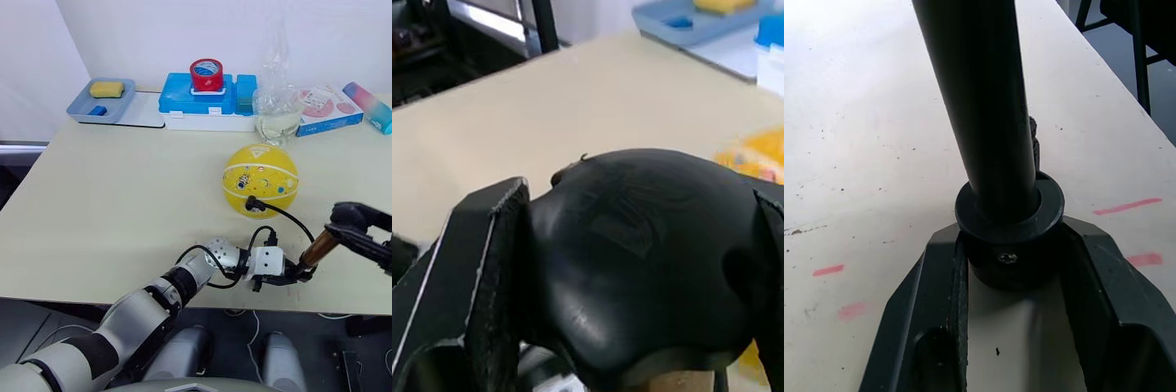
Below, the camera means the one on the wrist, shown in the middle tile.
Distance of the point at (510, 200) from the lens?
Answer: Depth: 84 mm.
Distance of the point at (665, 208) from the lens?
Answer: Depth: 77 mm.
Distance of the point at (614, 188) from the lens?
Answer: Depth: 81 mm.
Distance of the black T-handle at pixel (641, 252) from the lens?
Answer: Depth: 72 mm.
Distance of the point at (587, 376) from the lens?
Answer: Depth: 69 mm.
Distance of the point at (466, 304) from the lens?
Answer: Depth: 61 mm.
